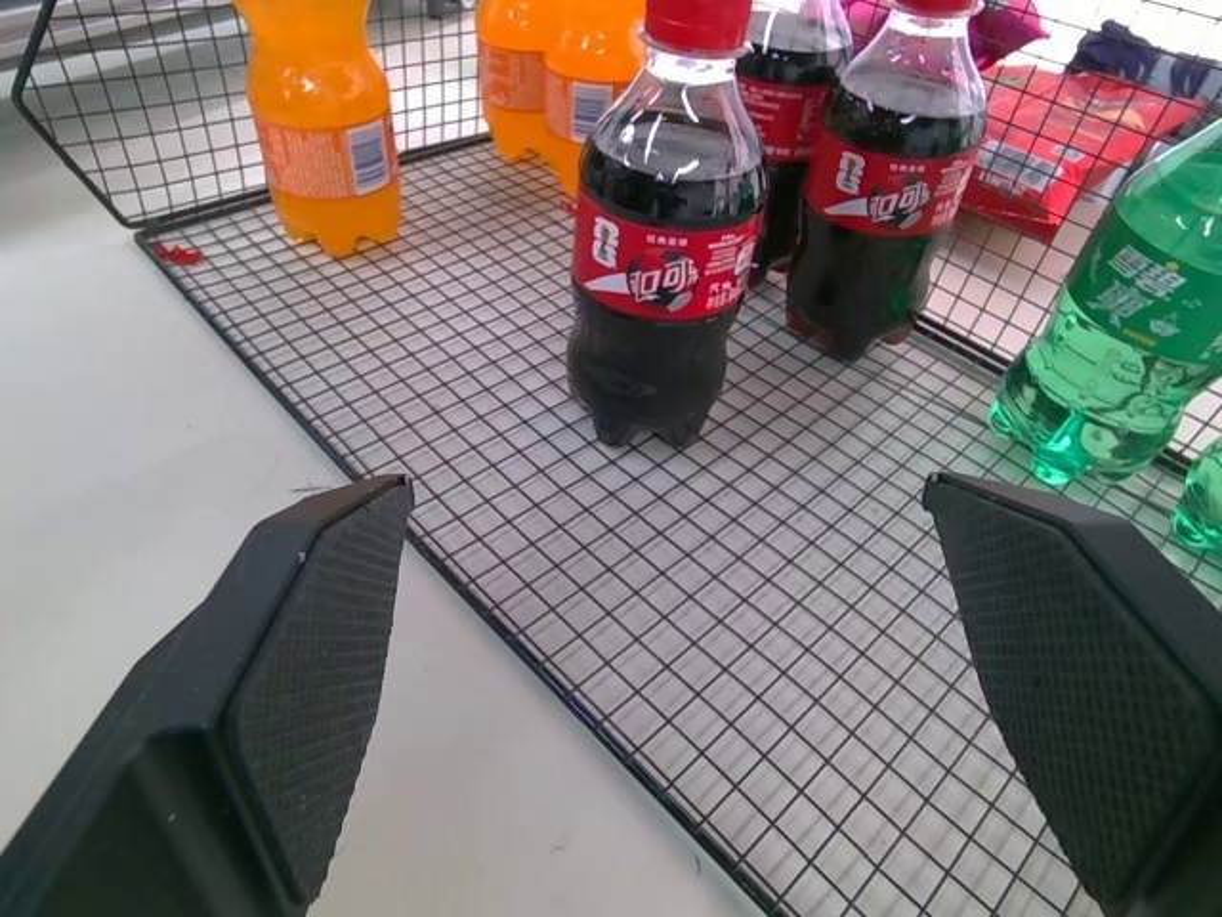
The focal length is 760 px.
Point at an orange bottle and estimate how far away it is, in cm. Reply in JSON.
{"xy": [316, 85], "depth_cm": 31.7}
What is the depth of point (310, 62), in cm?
31.2
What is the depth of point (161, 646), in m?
0.062
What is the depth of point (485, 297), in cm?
37.9
